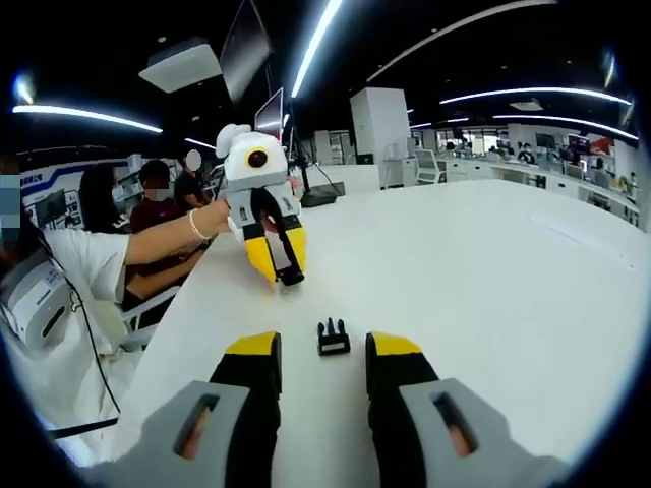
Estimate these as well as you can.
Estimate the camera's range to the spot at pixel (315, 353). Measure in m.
0.127

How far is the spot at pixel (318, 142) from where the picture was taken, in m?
5.454

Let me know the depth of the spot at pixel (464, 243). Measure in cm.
23.3

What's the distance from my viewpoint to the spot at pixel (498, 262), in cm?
17.6

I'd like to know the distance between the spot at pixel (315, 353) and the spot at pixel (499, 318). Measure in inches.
5.4

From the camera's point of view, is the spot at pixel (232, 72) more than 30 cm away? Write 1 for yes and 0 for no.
1

